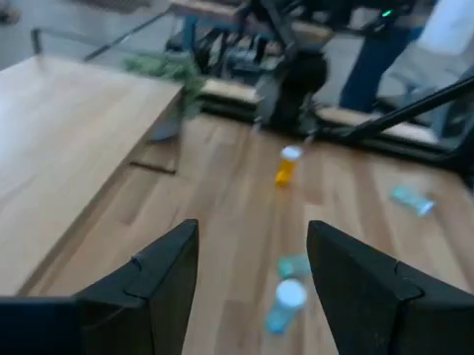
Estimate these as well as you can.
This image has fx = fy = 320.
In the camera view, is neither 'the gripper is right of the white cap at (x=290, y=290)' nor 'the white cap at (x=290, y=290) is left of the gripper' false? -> no
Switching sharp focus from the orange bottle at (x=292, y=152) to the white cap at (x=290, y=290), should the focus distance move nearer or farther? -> nearer
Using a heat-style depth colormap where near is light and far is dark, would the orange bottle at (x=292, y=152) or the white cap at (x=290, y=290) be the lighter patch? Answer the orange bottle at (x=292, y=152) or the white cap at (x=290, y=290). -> the white cap
